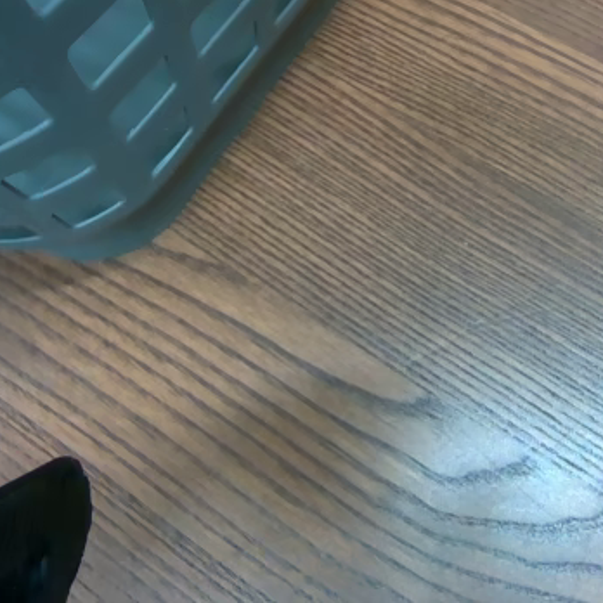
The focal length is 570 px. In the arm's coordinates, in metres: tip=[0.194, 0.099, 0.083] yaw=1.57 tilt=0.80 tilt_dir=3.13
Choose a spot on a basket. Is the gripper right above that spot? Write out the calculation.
Basket: pixel (26, 158)
Where the gripper would land: (369, 491)
Error right in the image ≈ -0.077 m
Error up in the image ≈ 0.068 m
Image right, in the arm's axes = (cos(yaw), sin(yaw)) = (cos(1.57), sin(1.57)) = (0.001, 1.000)
Image up, in the arm's axes = (-sin(yaw), cos(yaw)) = (-1.000, 0.001)
Move = error right * image right + error up * image up = -0.077 * (0.001, 1.000) + 0.068 * (-1.000, 0.001) = (-0.068, -0.077) m
Goal = tip + move = (0.194, 0.099) + (-0.068, -0.077) = (0.126, 0.022) m
Distance to move = sqrt((-0.068)^2 + (-0.077)^2) = 0.103 m
Lined up (within 0.02 m)? 0.103 >= 0.02, so no
